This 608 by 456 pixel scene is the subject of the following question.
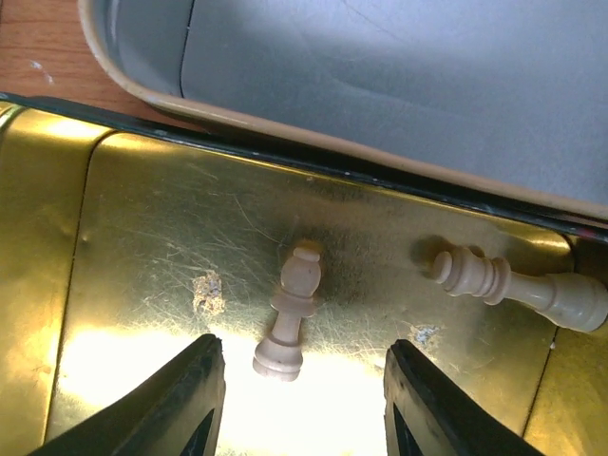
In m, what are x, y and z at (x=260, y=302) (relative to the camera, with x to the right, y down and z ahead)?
(-0.015, 0.027, 0.131)

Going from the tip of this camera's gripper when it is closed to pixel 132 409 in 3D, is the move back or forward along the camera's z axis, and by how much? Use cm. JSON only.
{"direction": "back", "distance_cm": 4.0}

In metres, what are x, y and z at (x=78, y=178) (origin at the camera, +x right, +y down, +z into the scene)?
(-0.076, -0.016, 0.124)

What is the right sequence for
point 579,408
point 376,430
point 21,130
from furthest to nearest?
1. point 376,430
2. point 579,408
3. point 21,130

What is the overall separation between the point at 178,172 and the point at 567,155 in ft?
0.43

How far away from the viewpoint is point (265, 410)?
135 millimetres

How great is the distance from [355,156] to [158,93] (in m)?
0.04

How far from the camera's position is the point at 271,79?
0.12 meters

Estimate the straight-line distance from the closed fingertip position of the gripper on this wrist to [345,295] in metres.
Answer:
0.04

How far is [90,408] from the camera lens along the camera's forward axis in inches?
5.43

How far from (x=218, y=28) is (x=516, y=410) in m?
0.17

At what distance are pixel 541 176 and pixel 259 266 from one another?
0.327ft

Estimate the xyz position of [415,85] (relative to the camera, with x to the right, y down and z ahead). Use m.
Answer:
(0.037, -0.046, 0.123)

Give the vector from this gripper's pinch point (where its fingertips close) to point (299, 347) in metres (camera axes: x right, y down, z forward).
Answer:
(-0.003, 0.010, 0.036)

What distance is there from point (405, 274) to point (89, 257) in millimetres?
112

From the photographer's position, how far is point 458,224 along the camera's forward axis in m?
0.12

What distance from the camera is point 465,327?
128 millimetres

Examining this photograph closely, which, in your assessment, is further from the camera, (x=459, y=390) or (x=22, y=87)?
(x=22, y=87)

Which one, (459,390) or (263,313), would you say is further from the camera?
(263,313)

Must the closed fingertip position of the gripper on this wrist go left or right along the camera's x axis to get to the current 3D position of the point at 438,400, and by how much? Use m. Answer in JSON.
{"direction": "right", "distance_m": 0.021}

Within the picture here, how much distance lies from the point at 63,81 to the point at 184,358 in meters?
0.11

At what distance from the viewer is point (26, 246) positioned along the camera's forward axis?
106mm

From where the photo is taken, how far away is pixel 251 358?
13.3 centimetres

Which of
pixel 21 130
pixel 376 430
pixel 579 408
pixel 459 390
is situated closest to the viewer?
pixel 459 390

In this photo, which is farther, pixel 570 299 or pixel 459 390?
pixel 570 299

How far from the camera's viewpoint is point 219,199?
0.13 metres

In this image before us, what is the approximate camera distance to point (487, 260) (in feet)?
0.37
